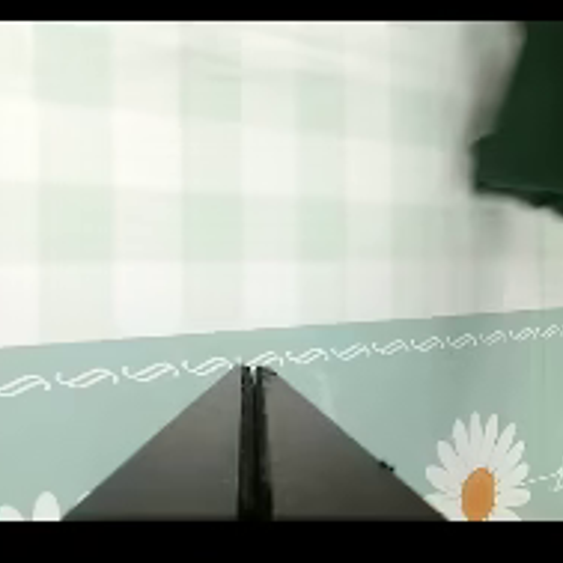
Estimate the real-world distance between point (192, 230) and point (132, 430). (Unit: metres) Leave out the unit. 0.111
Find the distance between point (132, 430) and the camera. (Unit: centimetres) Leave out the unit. 36.9
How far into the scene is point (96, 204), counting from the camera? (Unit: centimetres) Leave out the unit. 36.0
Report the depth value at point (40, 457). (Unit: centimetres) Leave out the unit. 34.1
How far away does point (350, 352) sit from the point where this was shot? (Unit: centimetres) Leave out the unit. 45.5
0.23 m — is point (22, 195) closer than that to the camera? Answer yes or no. No.
